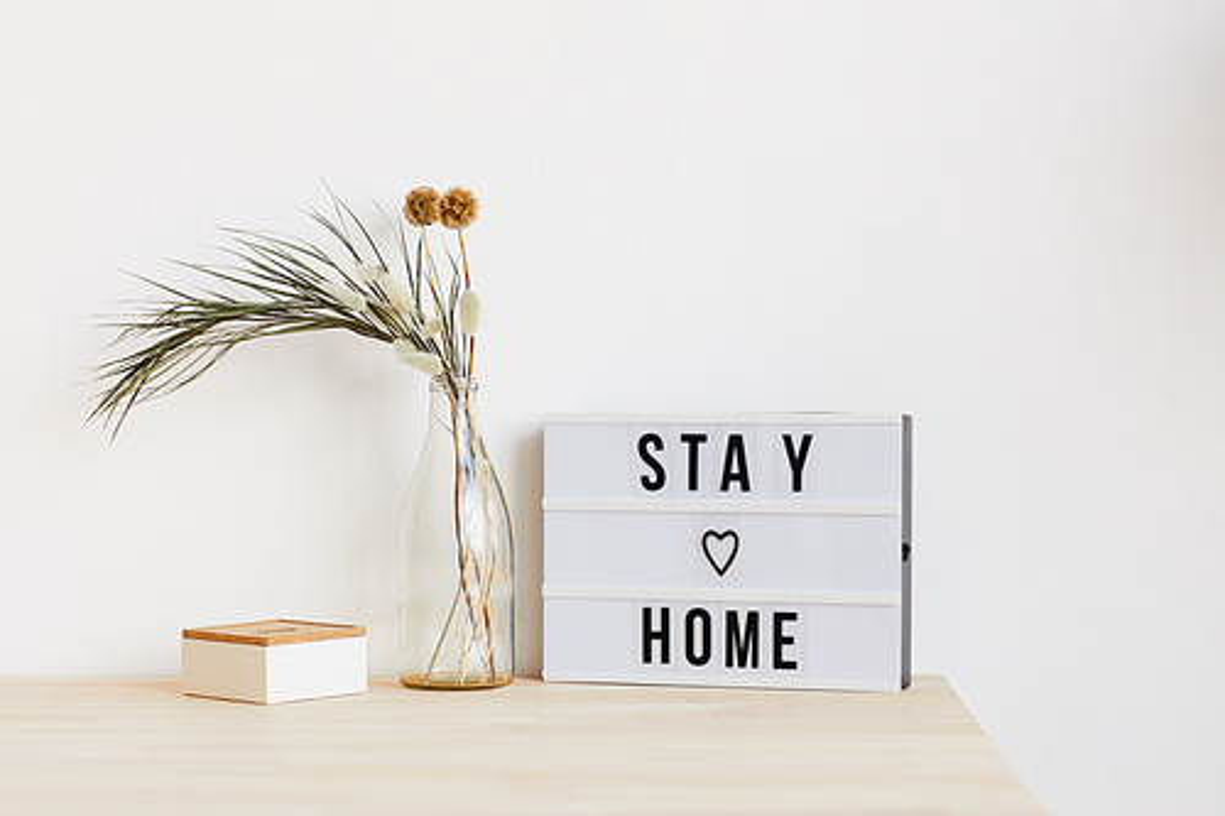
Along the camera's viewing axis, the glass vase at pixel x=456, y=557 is 4.8 ft out.
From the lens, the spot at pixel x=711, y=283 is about 5.0 ft away.
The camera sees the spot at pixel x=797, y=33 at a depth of 5.0 ft.
